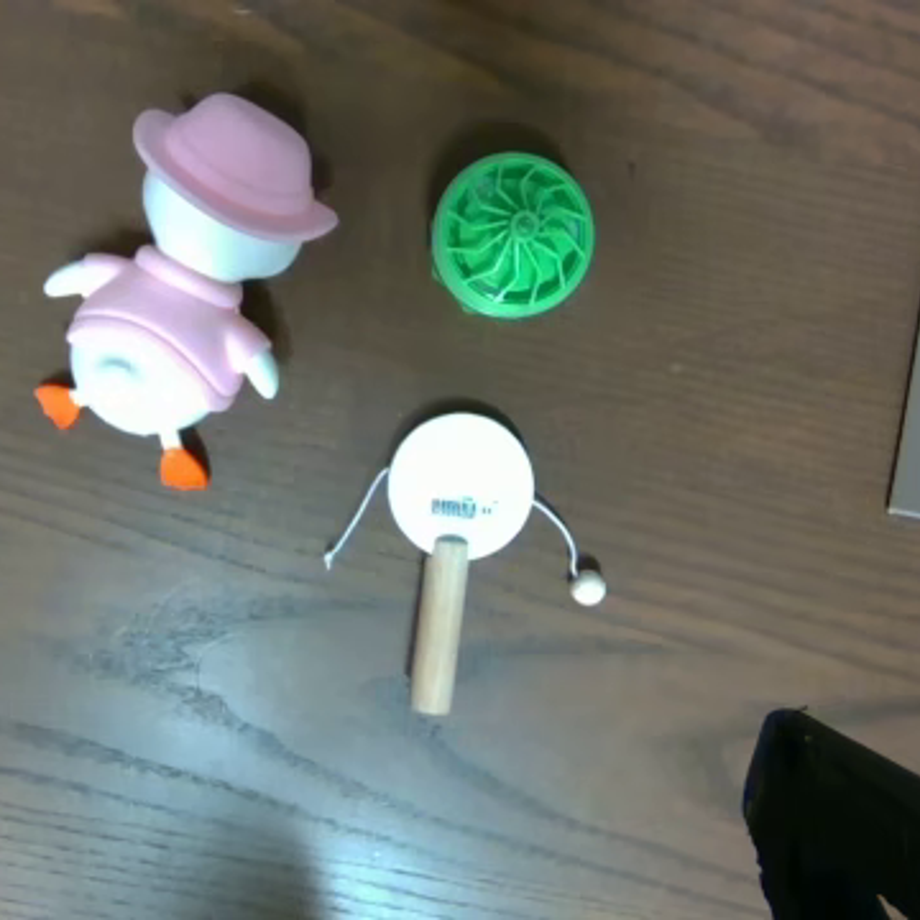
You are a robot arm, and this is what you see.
Working left-to-right across the frame, which of the green ball and the pink duck toy gets handled last, the green ball or the pink duck toy?
The green ball.
Which way should the gripper move sideways to bump into the green ball, right or left, from the camera's view?
Right.
